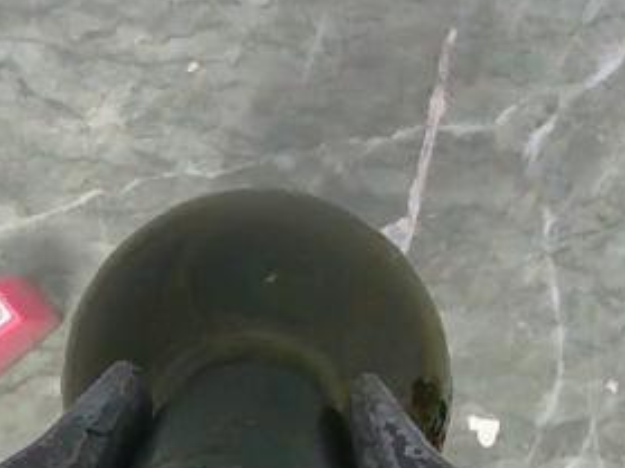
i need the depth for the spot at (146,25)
38 centimetres
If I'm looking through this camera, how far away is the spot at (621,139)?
39 centimetres
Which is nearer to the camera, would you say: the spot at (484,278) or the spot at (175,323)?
The spot at (175,323)
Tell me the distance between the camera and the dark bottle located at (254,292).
17 centimetres
